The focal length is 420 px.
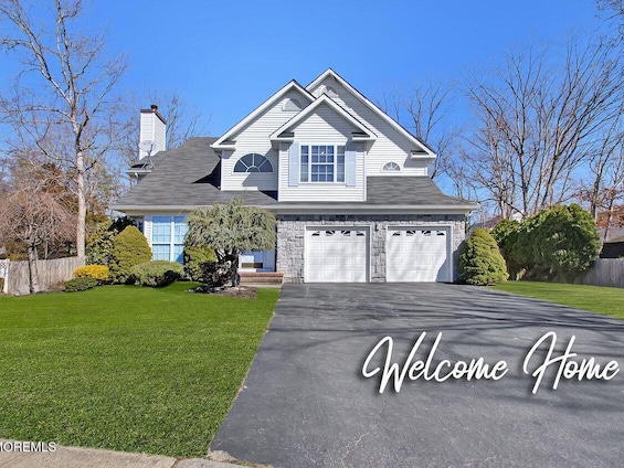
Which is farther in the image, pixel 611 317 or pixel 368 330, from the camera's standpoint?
pixel 611 317

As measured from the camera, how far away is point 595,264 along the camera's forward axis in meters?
17.8

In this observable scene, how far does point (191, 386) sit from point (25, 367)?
210cm

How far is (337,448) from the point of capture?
2.94 m

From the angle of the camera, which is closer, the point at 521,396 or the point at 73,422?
the point at 73,422

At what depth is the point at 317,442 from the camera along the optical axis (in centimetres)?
303

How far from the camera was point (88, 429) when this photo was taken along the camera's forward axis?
3022 mm

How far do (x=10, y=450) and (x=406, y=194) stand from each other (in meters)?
15.0

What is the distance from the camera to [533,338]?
6.46m

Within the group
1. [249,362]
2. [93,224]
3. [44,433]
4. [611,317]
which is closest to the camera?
[44,433]

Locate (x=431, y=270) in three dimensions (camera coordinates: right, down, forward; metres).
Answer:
(4.49, 1.39, 15.95)

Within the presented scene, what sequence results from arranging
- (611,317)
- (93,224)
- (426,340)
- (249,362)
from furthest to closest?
1. (93,224)
2. (611,317)
3. (426,340)
4. (249,362)

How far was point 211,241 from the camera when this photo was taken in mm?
11364

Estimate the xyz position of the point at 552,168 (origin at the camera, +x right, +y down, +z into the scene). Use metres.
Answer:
(15.86, -4.34, 28.07)

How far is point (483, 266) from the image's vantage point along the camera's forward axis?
49.3 feet

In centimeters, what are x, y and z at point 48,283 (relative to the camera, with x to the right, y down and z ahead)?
(-907, 169, 1418)

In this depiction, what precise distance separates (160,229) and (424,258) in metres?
10.1

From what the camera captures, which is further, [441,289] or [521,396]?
[441,289]

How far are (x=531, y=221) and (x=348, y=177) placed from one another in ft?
30.7

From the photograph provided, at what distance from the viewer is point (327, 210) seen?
15.5 m

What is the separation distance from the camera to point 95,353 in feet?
17.0

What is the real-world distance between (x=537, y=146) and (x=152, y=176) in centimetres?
2508

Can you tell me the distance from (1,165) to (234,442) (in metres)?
21.2
